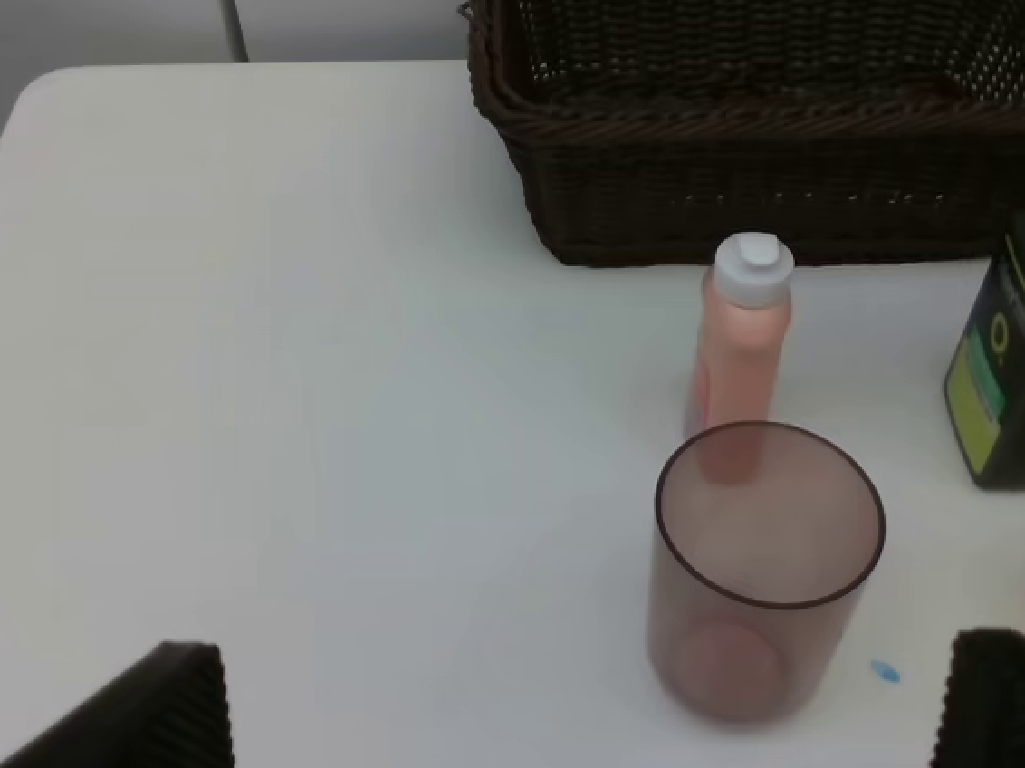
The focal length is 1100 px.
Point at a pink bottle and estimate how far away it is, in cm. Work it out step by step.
Location: (747, 287)
Endpoints: (701, 332), (781, 342)
Apparent span = sqrt((781 - 701)^2 + (342 - 332)^2) = 81 px
Actual span: about 3.0 cm
Distance = focal length * actual span / apparent span = 1100 * 3.0 / 81 = 40.7 cm
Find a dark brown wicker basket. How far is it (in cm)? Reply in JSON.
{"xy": [866, 111], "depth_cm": 46.7}
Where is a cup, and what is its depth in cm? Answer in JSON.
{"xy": [770, 518], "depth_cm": 38.4}
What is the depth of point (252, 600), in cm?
43.8
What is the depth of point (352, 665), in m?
0.42
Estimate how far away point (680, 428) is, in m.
0.50
